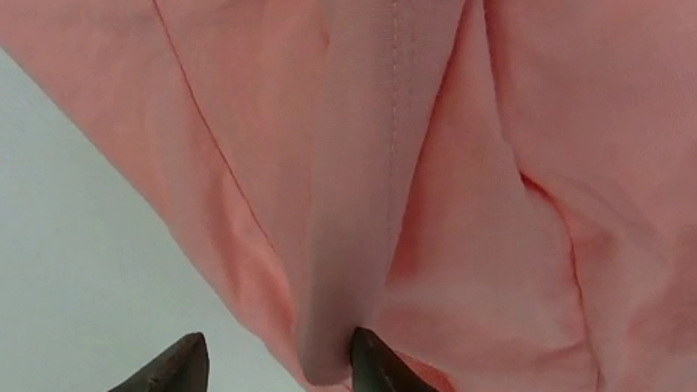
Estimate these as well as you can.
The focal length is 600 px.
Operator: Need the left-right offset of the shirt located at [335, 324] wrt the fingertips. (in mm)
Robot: Right by 15 mm
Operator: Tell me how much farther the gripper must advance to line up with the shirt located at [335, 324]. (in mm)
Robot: 11 mm
